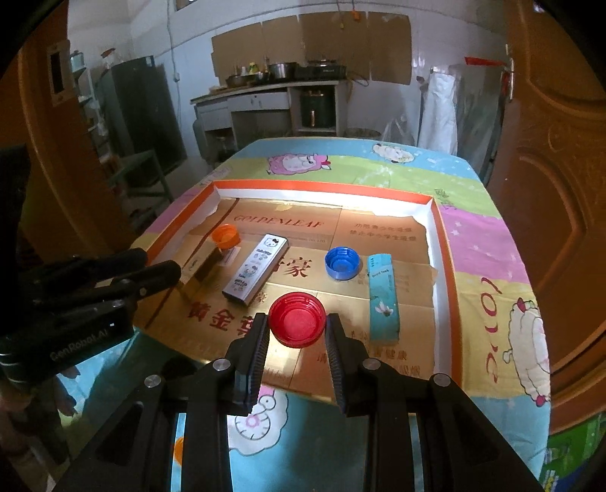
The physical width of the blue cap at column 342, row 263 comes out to 3 centimeters.
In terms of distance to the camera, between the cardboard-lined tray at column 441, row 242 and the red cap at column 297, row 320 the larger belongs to the cardboard-lined tray.
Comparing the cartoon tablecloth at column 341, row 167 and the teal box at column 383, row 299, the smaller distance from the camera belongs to the teal box.
